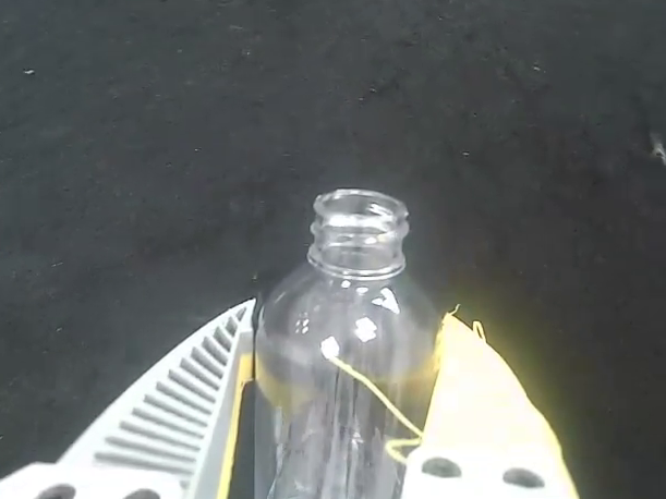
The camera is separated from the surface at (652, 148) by 9.3in.
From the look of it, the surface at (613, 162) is 9.3in from the camera.
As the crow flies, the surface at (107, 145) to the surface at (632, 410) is 10.4in.
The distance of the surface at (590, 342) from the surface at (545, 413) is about 1.5in.
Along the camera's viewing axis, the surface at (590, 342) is 9.0in out.
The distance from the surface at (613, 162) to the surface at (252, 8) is 7.2in.
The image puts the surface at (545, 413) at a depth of 8.9in.
